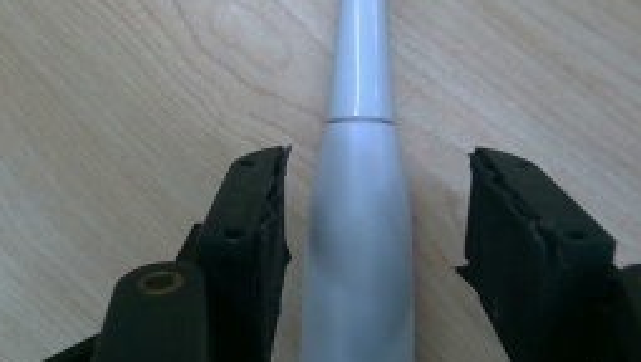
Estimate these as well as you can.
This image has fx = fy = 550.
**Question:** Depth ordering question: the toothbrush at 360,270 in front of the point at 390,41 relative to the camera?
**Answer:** yes

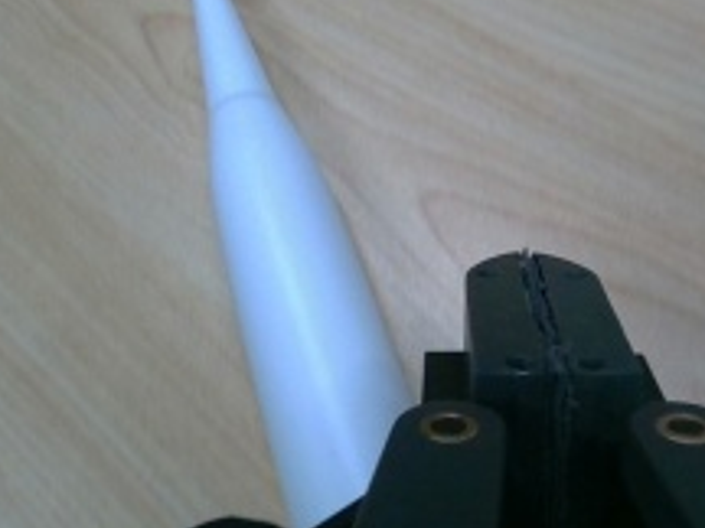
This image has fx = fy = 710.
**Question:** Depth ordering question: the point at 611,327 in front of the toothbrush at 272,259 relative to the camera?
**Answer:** yes

